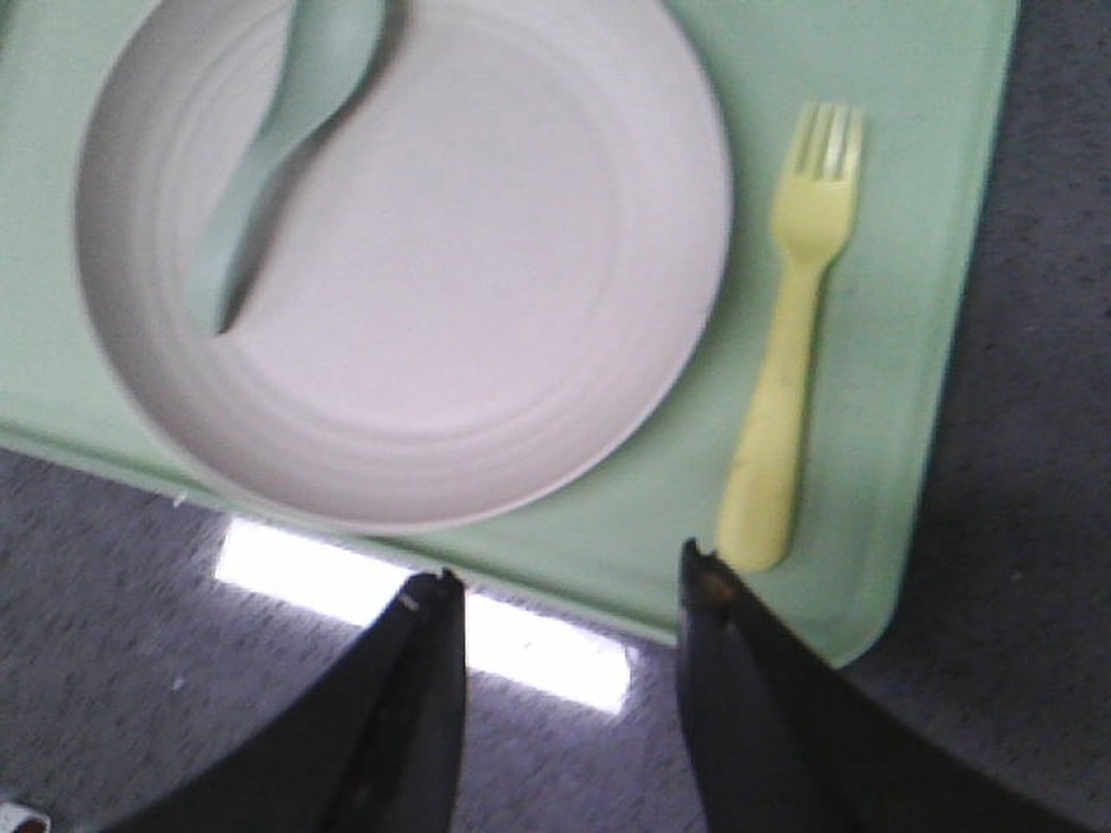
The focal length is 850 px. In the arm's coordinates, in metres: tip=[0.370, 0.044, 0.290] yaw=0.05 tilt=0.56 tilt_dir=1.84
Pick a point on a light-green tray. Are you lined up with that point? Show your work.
Light-green tray: pixel (592, 547)
Where the gripper would land: (642, 585)
Gap right in the picture ≈ -0.016 m
Gap up in the picture ≈ 0.013 m
Picture right, in the arm's axes = (cos(yaw), sin(yaw)) = (cos(0.05), sin(0.05)) = (0.999, 0.050)
Picture up, in the arm's axes = (-sin(yaw), cos(yaw)) = (-0.050, 0.999)
Move = gap right · picture right + gap up · picture up = -0.016 · (0.999, 0.050) + 0.013 · (-0.050, 0.999) = (-0.017, 0.012) m
Target = tip + move = (0.370, 0.044) + (-0.017, 0.012) = (0.353, 0.056) m
Distance to move = √((-0.017)² + 0.012²) = 0.021 m
Lined up (within 0.02 m)? 0.021 ≥ 0.02, so no
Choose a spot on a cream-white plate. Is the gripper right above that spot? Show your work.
Cream-white plate: pixel (483, 294)
Where the gripper would land: (642, 585)
Gap right in the picture ≈ -0.052 m
Gap up in the picture ≈ 0.103 m
Picture right, in the arm's axes = (cos(yaw), sin(yaw)) = (cos(0.05), sin(0.05)) = (0.999, 0.050)
Picture up, in the arm's axes = (-sin(yaw), cos(yaw)) = (-0.050, 0.999)
Move = gap right · picture right + gap up · picture up = -0.052 · (0.999, 0.050) + 0.103 · (-0.050, 0.999) = (-0.057, 0.100) m
Target = tip + move = (0.370, 0.044) + (-0.057, 0.100) = (0.313, 0.144) m
Distance to move = √((-0.057)² + 0.100²) = 0.115 m
Lined up (within 0.02 m)? 0.115 ≥ 0.02, so no
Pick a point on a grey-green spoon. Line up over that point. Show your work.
Grey-green spoon: pixel (334, 39)
Where the gripper would land: (642, 585)
Gap right in the picture ≈ -0.105 m
Gap up in the picture ≈ 0.203 m
Picture right, in the arm's axes = (cos(yaw), sin(yaw)) = (cos(0.05), sin(0.05)) = (0.999, 0.050)
Picture up, in the arm's axes = (-sin(yaw), cos(yaw)) = (-0.050, 0.999)
Move = gap right · picture right + gap up · picture up = -0.105 · (0.999, 0.050) + 0.203 · (-0.050, 0.999) = (-0.115, 0.198) m
Target = tip + move = (0.370, 0.044) + (-0.115, 0.198) = (0.255, 0.242) m
Distance to move = √((-0.115)² + 0.198²) = 0.229 m
Lined up to begin with (within 0.02 m)? 0.229 ≥ 0.02, so no
